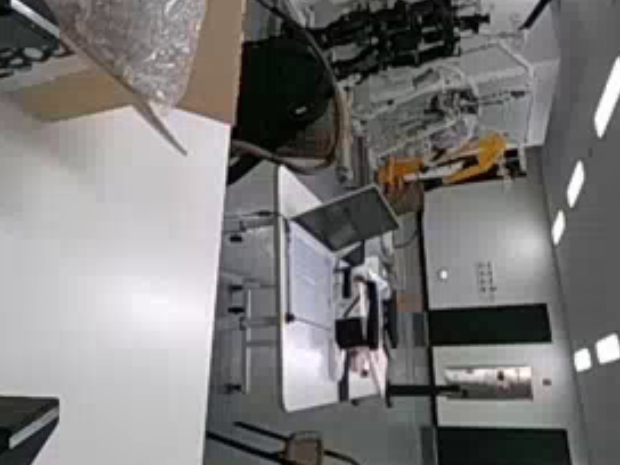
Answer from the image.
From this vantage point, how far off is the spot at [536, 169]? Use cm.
853.0
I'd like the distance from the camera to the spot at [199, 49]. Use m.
0.428
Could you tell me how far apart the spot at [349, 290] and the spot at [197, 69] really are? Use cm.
112.7
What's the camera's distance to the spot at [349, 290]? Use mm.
1484
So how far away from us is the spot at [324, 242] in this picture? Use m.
1.461
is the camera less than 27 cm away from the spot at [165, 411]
no
